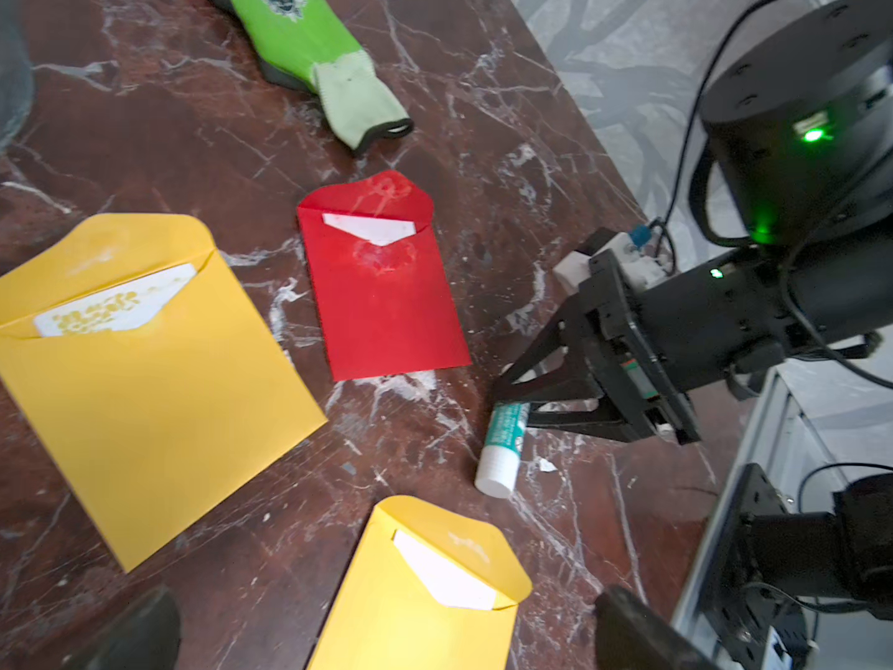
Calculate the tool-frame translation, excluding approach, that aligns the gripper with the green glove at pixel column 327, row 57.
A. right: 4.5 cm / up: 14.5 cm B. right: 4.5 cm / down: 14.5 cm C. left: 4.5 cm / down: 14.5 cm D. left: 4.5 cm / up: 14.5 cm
D.
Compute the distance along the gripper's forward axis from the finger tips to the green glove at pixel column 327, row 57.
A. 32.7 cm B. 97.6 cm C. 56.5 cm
A.
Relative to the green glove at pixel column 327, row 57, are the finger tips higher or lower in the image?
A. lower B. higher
A.
